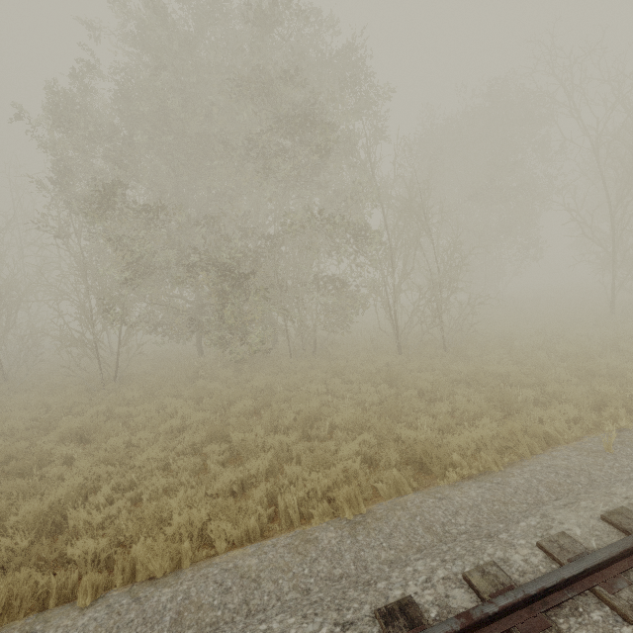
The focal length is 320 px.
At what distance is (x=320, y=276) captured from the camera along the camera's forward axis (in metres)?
15.8

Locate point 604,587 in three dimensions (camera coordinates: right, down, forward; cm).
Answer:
(267, 252, 293)

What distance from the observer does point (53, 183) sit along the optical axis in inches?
480

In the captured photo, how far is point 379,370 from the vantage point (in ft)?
39.1

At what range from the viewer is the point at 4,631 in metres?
3.43

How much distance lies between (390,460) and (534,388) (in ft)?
16.2

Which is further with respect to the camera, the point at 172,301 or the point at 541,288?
the point at 541,288

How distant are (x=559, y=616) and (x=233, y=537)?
12.5ft

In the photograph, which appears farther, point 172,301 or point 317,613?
point 172,301

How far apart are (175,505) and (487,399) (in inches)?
294

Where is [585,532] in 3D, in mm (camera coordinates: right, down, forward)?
(3062, 2465, 3609)

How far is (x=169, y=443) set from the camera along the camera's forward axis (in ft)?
25.3

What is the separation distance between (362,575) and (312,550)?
2.32ft

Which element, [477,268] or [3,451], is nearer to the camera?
[3,451]

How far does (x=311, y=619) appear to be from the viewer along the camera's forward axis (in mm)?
2990

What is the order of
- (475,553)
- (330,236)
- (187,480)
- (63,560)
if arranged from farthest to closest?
(330,236) > (187,480) > (63,560) > (475,553)

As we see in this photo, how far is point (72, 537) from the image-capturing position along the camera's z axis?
518 cm

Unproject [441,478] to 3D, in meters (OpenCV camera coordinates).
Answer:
(2.15, 2.78, 5.45)

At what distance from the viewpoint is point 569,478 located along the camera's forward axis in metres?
4.73

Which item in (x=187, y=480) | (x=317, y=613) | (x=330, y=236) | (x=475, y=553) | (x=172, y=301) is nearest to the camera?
(x=317, y=613)

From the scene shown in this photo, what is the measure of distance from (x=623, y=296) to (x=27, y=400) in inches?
1375

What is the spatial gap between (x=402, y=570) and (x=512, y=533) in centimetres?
142

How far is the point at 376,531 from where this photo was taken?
4117mm
